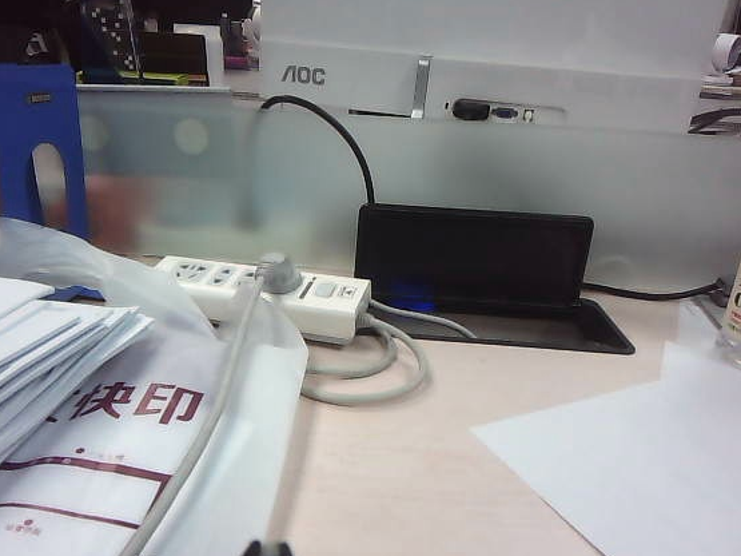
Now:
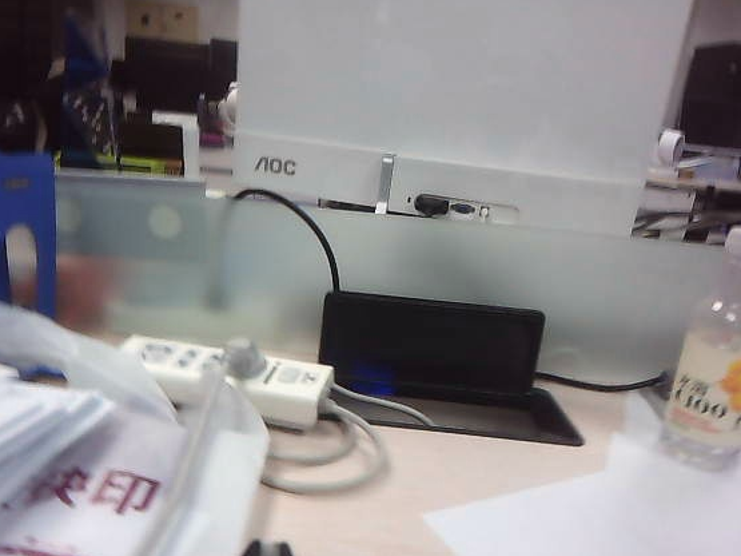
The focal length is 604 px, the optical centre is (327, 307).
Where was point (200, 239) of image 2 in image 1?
[229, 154]
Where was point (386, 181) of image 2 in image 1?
[422, 86]
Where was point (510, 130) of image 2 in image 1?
[558, 21]
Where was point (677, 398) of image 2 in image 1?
[736, 303]
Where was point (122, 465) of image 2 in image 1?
[164, 379]
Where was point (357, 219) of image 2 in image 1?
[391, 127]
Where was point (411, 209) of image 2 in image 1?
[449, 115]
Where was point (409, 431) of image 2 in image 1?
[451, 343]
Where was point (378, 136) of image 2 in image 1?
[413, 36]
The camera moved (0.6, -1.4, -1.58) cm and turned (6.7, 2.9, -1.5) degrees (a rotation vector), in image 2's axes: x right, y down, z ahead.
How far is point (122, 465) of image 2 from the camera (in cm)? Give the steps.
Match in image 1: (164, 379)
Lens distortion: small
Without the rotation = (164, 379) rotated by (-6.7, -2.9, 1.5) degrees = (124, 449)
Parallax in y = 449 - 465 = -16 px
Pixels from centre = 449 - 307 = 142 px
Depth = (focal length · move down - pixels from centre · move ahead) / parallax = (604 · (-1.4) - 142 · (-1.58)) / (-16) = (-845.6 - (-224.36)) / (-16) = -621.24 / (-16) = 38.8 cm
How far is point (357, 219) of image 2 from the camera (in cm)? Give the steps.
Match in image 1: (391, 127)
Lens distortion: small
Without the rotation = (391, 127) rotated by (-6.7, -2.9, 1.5) degrees = (363, 203)
Parallax in y = 203 - 219 = -16 px
Pixels from centre = 203 - 307 = -104 px
Depth = (focal length · move down - pixels from centre · move ahead) / parallax = (604 · (-1.4) - (-104) · (-1.58)) / (-16) = (-845.6 - 164.32) / (-16) = -1009.92 / (-16) = 63.1 cm
